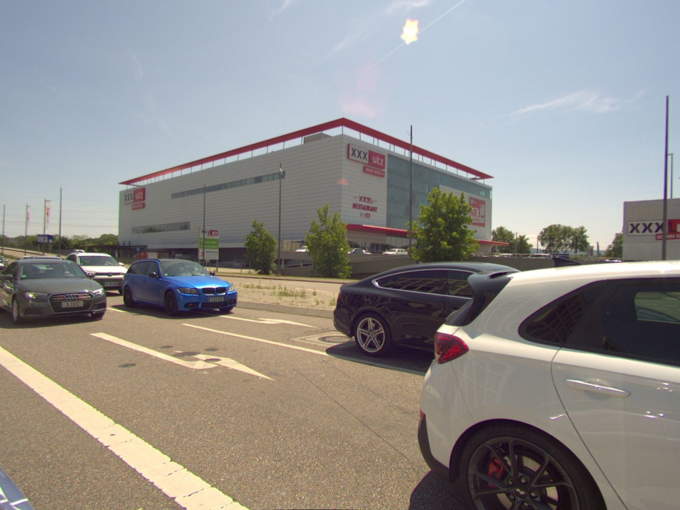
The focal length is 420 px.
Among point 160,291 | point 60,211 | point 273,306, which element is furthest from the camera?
point 60,211

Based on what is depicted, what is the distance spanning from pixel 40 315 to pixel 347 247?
36.8 meters

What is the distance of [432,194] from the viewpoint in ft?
118

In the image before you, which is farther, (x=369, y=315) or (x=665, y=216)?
(x=665, y=216)

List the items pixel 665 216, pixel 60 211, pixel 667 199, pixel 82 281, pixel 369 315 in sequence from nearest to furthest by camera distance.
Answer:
pixel 369 315, pixel 82 281, pixel 667 199, pixel 665 216, pixel 60 211

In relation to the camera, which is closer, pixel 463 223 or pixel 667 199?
pixel 667 199

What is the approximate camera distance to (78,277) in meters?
10.3

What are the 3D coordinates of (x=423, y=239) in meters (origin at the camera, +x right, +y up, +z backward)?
(7.24, 1.30, -37.55)

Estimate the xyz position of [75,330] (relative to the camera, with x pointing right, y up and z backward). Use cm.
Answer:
(-538, -148, -837)

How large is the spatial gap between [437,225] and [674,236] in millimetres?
15652

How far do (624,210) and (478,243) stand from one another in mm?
10415

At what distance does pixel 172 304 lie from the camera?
10.4 m

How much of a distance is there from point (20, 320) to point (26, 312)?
402 mm

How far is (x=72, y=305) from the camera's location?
9.19 metres

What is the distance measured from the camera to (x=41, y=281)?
9376mm

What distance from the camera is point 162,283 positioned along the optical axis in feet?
35.2

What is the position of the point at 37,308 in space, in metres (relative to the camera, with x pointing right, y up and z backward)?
(-6.48, -1.12, -8.81)

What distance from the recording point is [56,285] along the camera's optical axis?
9.25 m

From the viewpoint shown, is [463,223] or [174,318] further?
[463,223]

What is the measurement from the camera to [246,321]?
31.6ft

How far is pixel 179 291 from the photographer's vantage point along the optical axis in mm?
10462

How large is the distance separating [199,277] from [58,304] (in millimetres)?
3478

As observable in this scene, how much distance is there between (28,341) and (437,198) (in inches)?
1232
